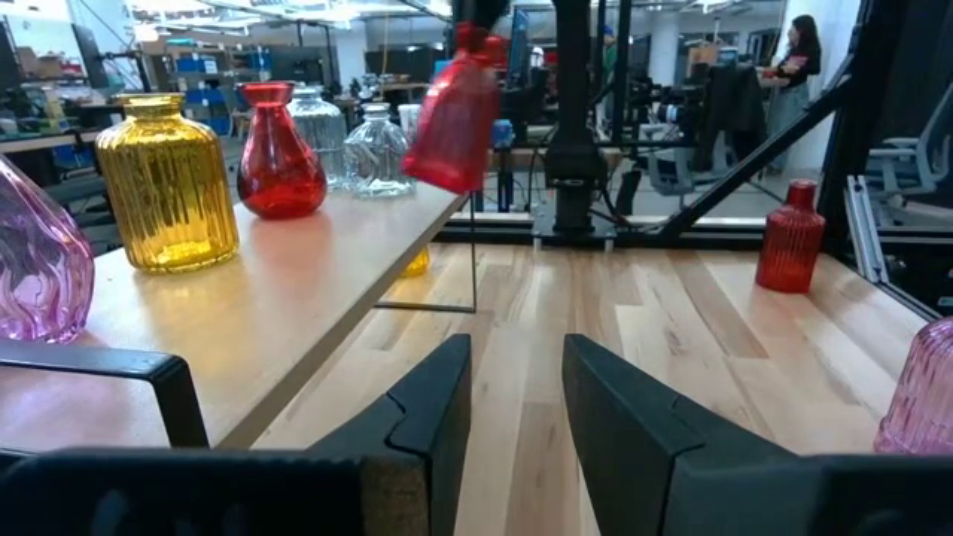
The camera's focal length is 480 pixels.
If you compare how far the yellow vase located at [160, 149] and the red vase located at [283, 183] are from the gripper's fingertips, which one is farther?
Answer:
the red vase
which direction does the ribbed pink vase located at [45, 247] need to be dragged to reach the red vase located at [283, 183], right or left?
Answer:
right
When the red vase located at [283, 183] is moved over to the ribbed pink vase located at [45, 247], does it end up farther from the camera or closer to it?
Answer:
closer
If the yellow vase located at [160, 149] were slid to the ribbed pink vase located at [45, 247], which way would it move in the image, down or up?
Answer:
down
